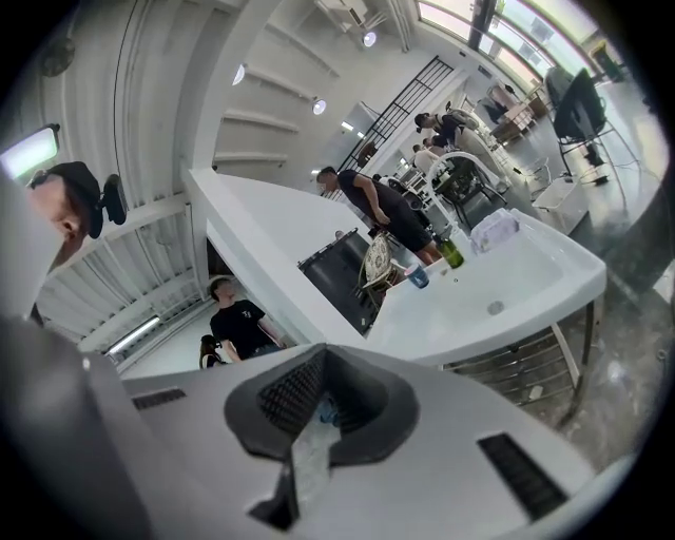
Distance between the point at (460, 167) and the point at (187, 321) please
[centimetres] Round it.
I'd say 577 centimetres.
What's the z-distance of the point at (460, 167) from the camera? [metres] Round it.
1.35 metres.
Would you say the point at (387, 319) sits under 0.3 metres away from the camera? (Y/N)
N.
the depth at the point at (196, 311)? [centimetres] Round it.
I'd say 319 centimetres.
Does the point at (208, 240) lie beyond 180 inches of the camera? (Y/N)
N.
